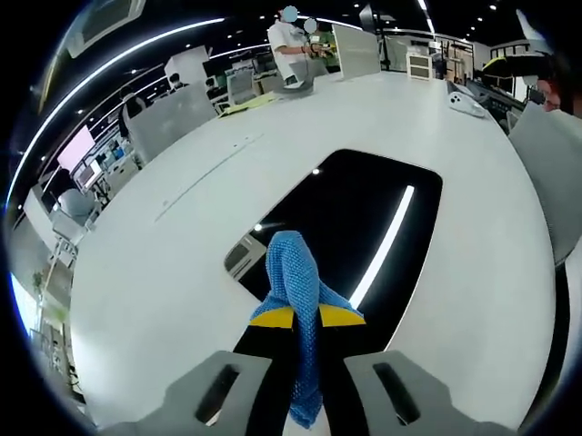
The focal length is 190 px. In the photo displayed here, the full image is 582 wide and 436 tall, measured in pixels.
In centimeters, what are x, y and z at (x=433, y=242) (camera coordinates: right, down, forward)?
(11.8, 1.9, 14.4)

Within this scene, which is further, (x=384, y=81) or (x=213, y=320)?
(x=384, y=81)

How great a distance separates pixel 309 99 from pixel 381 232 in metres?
0.60

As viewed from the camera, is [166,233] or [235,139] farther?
[235,139]

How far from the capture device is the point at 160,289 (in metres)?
0.17

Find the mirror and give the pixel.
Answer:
(364, 227)

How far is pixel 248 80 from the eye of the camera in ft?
6.59

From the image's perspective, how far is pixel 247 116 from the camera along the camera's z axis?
0.59 metres

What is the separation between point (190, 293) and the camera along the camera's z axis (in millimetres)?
163

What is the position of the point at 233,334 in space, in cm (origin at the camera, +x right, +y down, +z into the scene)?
(-5.6, 9.2, 13.0)

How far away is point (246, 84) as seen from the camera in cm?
204.1

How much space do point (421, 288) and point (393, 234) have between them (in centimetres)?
5.4

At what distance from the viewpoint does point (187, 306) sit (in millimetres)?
153

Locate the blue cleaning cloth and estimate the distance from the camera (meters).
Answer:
(295, 272), 0.114 meters

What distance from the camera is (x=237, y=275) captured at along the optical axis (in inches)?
6.35

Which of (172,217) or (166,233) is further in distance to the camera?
(172,217)

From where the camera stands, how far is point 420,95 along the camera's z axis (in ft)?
1.60

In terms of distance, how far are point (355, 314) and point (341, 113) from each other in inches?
17.81

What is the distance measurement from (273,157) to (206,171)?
0.484ft
